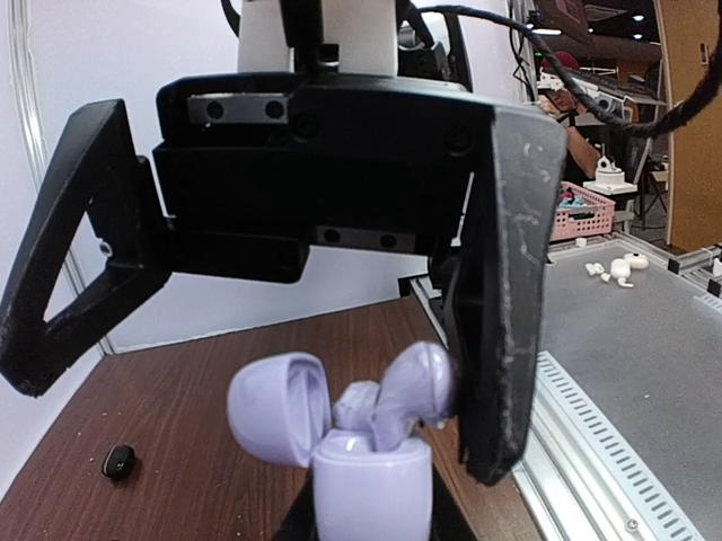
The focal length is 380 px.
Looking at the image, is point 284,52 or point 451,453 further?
point 451,453

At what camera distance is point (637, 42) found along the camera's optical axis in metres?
3.739

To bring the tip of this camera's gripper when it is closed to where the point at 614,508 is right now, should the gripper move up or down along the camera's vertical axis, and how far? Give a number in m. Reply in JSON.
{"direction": "down", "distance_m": 0.150}

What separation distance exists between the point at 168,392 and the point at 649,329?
76.3cm

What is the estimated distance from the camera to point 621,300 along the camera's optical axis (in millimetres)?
549

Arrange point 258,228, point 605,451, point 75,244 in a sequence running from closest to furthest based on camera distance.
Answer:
point 258,228 → point 605,451 → point 75,244

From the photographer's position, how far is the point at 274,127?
10.3 centimetres

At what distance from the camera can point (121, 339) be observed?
0.744 metres

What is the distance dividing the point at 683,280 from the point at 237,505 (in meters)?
0.802

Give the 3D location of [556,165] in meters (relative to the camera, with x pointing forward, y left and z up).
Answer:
(0.073, -0.040, 0.025)

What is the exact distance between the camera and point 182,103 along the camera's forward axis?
10.0 cm

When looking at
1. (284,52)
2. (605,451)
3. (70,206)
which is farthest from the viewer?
(605,451)

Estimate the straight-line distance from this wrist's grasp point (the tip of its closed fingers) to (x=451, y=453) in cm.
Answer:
31.4

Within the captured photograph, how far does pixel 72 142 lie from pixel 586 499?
0.410m

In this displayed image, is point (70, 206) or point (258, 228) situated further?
point (258, 228)

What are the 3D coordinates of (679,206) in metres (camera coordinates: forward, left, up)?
(2.131, -2.288, 0.558)

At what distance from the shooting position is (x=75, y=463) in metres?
0.397

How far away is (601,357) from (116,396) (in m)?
0.780

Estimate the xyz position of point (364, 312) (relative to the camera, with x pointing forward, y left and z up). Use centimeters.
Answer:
(69.9, 1.0, -5.6)

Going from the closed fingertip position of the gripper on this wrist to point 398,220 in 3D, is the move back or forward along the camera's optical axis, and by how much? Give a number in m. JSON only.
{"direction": "forward", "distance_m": 0.024}

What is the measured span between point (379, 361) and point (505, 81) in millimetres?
573

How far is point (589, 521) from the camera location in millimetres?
248

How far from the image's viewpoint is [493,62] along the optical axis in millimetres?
621

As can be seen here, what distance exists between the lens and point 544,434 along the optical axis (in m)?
0.356

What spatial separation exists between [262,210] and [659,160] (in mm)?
5148

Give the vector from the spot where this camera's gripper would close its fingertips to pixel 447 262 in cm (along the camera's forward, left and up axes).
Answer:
(3.3, -2.5, 6.0)

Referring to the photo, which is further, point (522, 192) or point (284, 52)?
point (284, 52)
